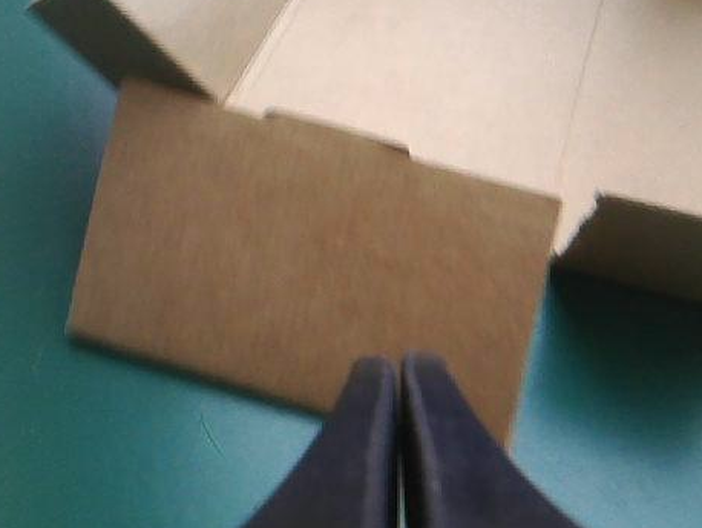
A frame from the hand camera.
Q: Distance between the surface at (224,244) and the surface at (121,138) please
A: 6.2 cm
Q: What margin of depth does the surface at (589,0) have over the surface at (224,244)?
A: 10.4 cm
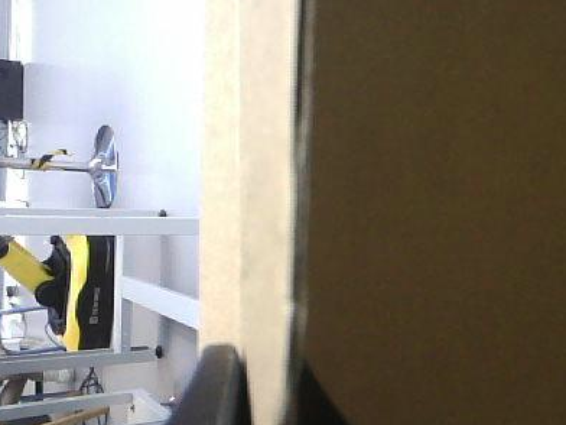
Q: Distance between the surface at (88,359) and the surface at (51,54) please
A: 247.6 cm
